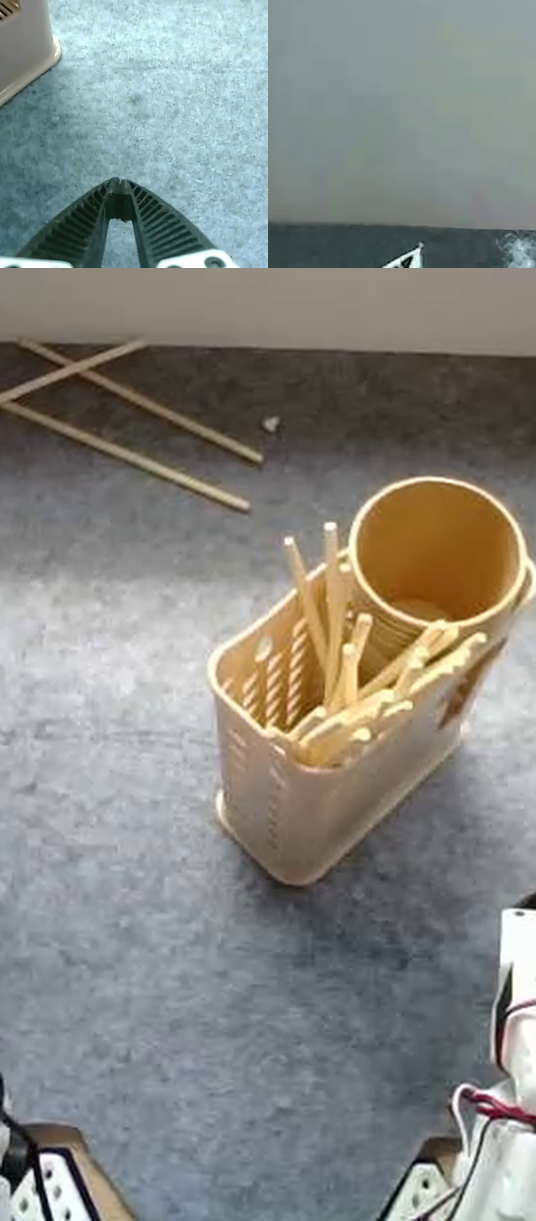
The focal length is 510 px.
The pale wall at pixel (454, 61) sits 31.9cm from the camera.
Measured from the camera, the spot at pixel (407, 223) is 40.4cm away.
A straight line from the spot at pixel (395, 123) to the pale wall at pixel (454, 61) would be 6.4cm long.
